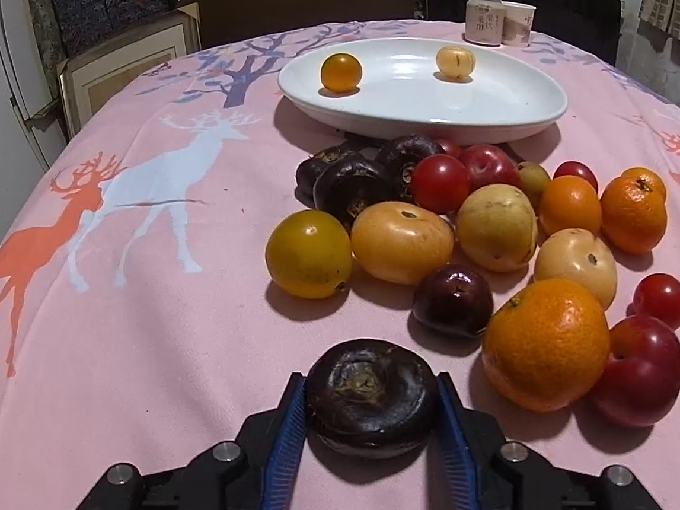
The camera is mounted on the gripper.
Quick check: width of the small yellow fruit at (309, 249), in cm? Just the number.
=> 3.6
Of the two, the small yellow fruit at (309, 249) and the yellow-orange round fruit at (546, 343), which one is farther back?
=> small yellow fruit
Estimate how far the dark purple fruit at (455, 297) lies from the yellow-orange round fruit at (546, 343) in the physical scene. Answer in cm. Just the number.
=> 4.0
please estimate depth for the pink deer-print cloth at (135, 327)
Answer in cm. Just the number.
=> 14.8
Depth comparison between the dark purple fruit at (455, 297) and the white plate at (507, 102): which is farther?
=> white plate
